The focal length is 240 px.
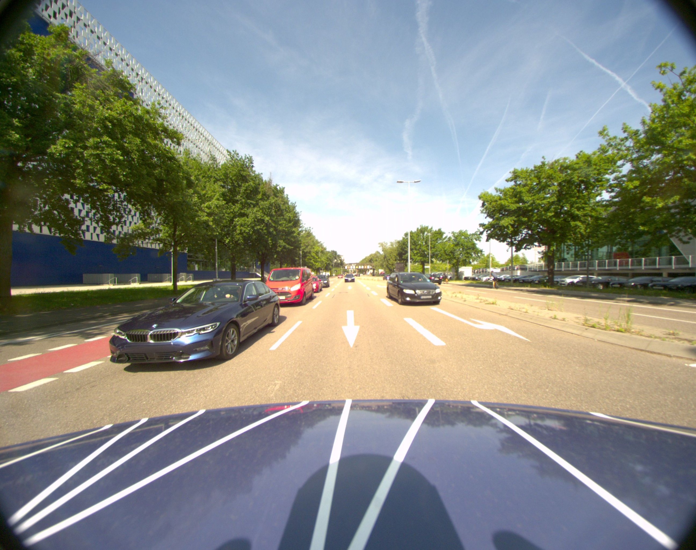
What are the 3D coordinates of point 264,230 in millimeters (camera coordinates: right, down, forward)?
(-9780, -5423, 28006)

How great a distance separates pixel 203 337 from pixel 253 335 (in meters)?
1.60

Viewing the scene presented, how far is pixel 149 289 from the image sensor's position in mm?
22379

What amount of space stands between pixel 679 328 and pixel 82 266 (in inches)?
1644

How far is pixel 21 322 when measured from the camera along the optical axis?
9121 millimetres

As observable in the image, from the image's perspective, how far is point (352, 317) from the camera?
9.14 metres

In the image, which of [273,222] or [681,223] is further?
[273,222]

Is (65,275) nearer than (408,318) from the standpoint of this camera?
No

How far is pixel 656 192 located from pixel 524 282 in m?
18.6

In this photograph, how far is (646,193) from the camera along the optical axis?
41.0ft

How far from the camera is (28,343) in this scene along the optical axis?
268 inches

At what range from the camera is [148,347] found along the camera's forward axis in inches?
145

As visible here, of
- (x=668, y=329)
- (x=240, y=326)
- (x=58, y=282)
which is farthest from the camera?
(x=58, y=282)

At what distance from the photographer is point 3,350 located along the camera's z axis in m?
6.13

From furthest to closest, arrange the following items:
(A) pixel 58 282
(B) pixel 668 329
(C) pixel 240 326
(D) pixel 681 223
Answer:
(A) pixel 58 282, (D) pixel 681 223, (B) pixel 668 329, (C) pixel 240 326

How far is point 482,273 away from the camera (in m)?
69.0

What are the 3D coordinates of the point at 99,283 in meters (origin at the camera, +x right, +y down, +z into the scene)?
(-27.93, 0.65, 27.29)

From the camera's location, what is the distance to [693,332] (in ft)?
21.1

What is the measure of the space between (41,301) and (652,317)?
29.1 meters

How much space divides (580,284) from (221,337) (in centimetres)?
2989

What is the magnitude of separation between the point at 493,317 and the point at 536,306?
510cm

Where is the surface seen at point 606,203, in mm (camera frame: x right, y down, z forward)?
(15766, -4568, 14981)

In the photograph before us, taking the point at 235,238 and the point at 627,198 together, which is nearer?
the point at 627,198
